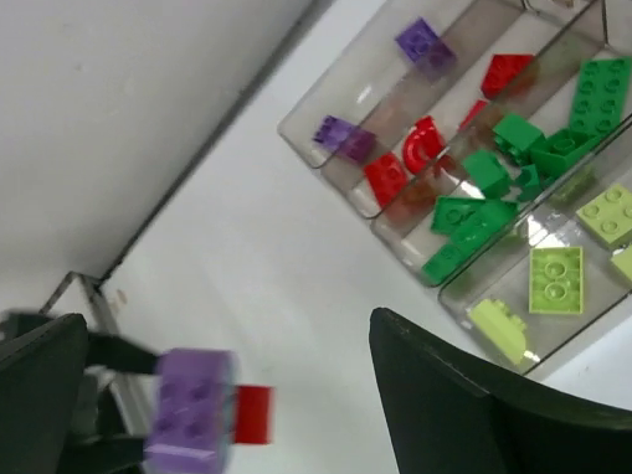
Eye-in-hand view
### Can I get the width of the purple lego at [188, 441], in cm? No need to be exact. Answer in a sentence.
To grasp the purple lego at [188, 441], the gripper must open about 4 cm.

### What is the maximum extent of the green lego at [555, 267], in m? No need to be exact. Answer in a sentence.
The physical length of the green lego at [555, 267] comes to roughly 0.05 m.

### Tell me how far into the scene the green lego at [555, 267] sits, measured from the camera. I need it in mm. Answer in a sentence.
The z-distance from the camera to the green lego at [555, 267] is 342 mm.

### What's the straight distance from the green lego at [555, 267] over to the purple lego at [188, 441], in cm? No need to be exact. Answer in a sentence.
The straight-line distance between the green lego at [555, 267] and the purple lego at [188, 441] is 28 cm.

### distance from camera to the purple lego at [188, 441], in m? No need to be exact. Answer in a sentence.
From the viewpoint of this photo, the purple lego at [188, 441] is 0.23 m away.

